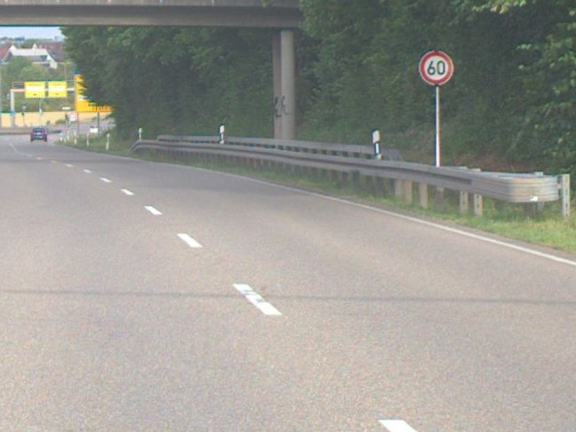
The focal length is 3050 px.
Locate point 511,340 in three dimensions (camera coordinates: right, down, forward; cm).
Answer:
(150, 83, 2074)

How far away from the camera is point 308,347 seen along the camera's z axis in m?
20.0

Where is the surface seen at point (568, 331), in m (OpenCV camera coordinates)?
(1.95, 0.79, 21.46)

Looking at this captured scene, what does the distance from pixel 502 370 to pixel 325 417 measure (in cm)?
313

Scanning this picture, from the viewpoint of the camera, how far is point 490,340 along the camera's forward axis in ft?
67.5

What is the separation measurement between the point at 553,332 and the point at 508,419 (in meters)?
6.09

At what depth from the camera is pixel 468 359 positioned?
62.3 feet

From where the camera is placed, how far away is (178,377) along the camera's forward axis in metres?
17.5

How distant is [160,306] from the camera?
23.7 m

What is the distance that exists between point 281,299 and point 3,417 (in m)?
9.94

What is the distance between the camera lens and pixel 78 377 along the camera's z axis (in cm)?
1741

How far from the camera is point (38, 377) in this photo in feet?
56.9

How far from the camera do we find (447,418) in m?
15.5

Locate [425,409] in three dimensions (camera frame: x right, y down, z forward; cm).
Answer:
(71, 100, 1600)

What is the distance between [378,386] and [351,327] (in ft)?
14.9

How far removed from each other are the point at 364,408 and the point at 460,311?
7.58m

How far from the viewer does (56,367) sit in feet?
59.1

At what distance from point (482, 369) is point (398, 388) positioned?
4.42 ft
